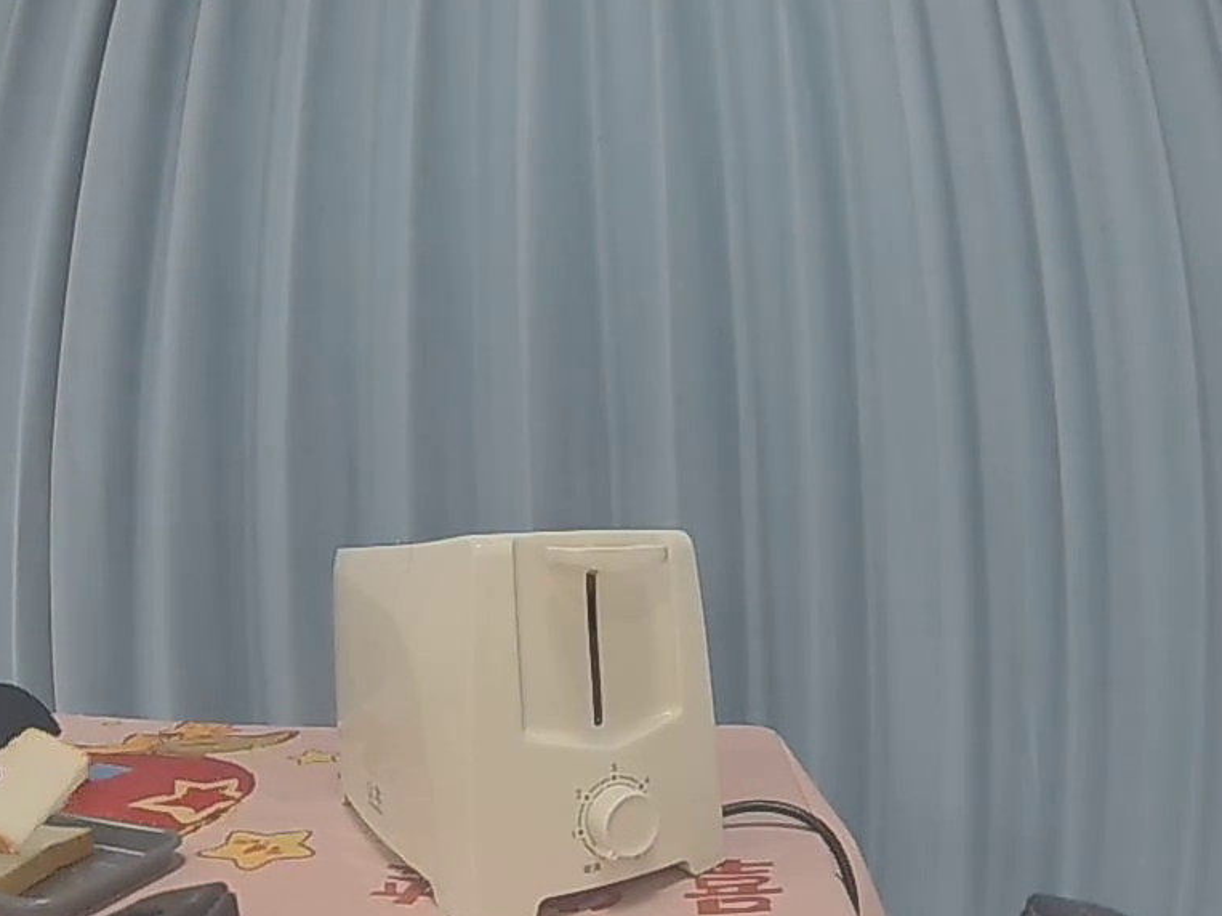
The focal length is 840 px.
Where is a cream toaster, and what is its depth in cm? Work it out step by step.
Location: (524, 679)
Endpoints: (511, 534), (540, 911)
Size in pixels = sqrt((540 - 511)**2 + (911 - 534)**2) = 378 px
Real size ~ 15.4 cm
Distance from the camera = focal length * real size / size in pixels = 840 * 15.4 / 378 = 34.2 cm
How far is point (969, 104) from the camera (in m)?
1.197
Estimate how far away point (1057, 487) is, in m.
1.160
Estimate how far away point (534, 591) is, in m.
0.331
